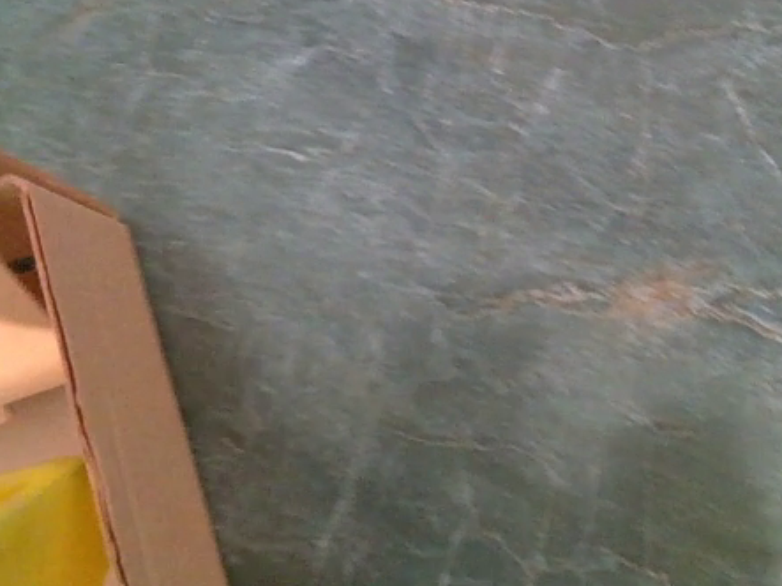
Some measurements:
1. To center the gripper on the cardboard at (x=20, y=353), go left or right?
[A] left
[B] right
A
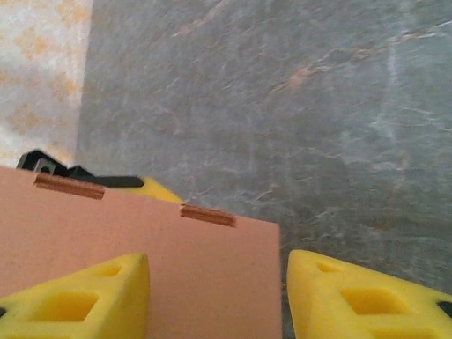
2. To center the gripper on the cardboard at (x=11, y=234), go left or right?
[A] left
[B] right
A
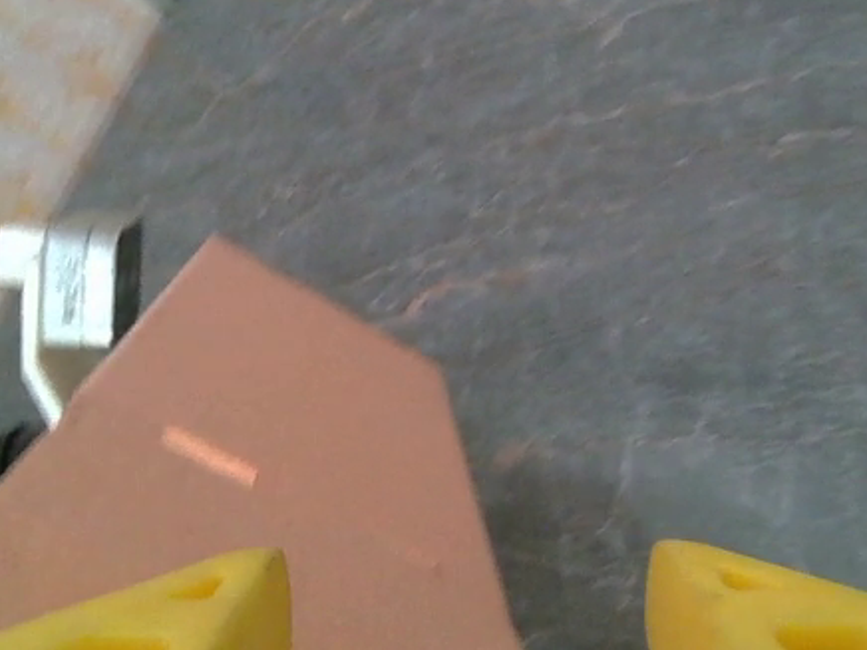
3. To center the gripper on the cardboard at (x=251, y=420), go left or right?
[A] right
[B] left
B
